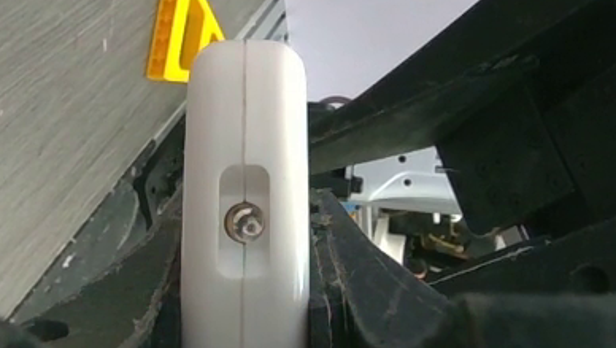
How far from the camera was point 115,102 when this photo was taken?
47.0 cm

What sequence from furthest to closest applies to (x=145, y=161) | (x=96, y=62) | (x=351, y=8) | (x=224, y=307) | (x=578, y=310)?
1. (x=351, y=8)
2. (x=145, y=161)
3. (x=96, y=62)
4. (x=224, y=307)
5. (x=578, y=310)

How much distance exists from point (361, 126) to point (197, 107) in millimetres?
115

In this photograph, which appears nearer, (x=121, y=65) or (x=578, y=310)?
(x=578, y=310)

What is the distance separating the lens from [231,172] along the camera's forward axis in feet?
0.29

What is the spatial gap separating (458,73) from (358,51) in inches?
26.33

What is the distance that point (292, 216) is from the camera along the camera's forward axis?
8.8cm

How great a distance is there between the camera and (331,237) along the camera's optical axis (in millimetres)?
115

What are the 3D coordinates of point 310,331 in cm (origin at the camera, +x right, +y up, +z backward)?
(0.0, -1.9, -8.8)

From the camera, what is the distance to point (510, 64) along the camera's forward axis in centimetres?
19.7

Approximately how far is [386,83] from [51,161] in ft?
0.89

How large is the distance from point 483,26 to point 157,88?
1.242ft

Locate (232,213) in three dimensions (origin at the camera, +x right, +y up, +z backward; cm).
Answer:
(-1.0, -0.5, -8.7)

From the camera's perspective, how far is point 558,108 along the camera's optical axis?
8.02 inches

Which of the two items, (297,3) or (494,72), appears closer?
(494,72)

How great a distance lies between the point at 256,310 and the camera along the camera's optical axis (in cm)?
8.5

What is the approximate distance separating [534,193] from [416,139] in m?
0.04

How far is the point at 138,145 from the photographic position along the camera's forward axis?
1.679 ft

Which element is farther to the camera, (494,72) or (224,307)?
(494,72)

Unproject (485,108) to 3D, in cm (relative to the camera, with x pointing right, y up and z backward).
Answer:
(5.7, 2.1, -22.2)

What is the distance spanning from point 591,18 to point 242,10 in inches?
21.81

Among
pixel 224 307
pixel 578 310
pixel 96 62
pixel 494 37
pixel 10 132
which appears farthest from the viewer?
pixel 96 62

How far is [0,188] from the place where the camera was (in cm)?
36.3
